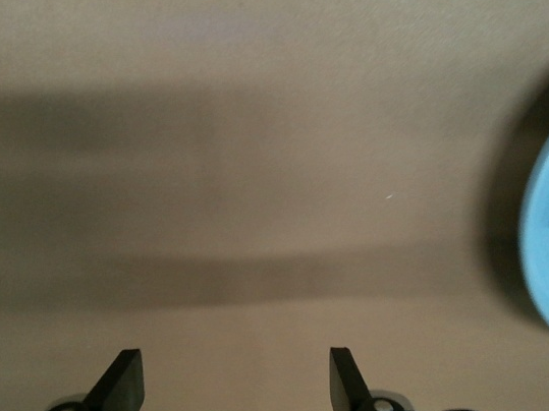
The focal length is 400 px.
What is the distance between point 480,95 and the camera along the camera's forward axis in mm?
196

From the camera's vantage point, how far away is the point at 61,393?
10.23 inches

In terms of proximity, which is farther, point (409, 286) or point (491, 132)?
point (409, 286)

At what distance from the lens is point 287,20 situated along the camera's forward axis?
18.4 centimetres

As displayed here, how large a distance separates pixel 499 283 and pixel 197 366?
193 millimetres

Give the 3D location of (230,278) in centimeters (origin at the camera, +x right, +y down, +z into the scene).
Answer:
(-2.6, 4.3, 23.0)

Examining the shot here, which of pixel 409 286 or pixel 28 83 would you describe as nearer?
pixel 28 83

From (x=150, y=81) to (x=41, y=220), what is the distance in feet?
0.333

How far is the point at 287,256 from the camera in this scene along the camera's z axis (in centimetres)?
22.6

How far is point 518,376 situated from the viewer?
25.7 cm

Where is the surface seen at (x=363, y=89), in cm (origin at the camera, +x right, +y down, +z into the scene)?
(4.3, -5.7, 19.5)

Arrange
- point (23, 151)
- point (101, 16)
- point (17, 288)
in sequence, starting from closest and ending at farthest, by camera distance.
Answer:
point (101, 16) < point (23, 151) < point (17, 288)

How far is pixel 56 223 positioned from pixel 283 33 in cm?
15.9

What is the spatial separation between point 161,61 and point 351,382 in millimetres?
162

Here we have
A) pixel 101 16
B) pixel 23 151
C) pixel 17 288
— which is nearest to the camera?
pixel 101 16

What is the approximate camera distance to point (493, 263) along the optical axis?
0.745 ft

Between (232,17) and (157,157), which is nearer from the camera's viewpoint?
(232,17)

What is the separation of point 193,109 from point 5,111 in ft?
0.315

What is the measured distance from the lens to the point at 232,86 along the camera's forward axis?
0.635 ft

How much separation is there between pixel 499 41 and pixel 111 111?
0.189 metres

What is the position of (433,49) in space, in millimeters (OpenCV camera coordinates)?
(75, -74, 189)

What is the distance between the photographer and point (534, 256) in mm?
204

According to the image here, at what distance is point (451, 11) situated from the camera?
184mm
